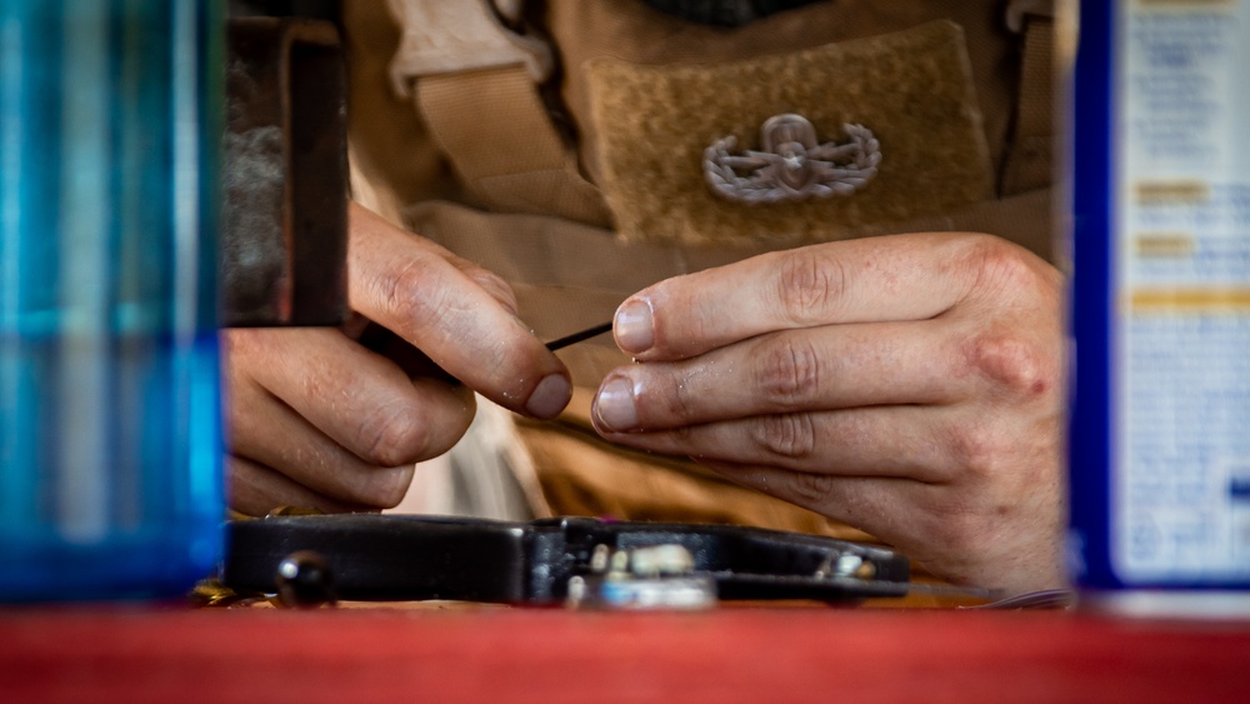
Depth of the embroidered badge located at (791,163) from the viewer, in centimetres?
about 50.1 cm
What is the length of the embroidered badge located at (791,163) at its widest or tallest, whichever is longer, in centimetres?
about 4.6 cm
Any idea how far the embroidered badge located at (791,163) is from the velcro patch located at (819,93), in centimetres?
about 2.0 cm
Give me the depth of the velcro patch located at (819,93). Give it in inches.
about 19.5 in
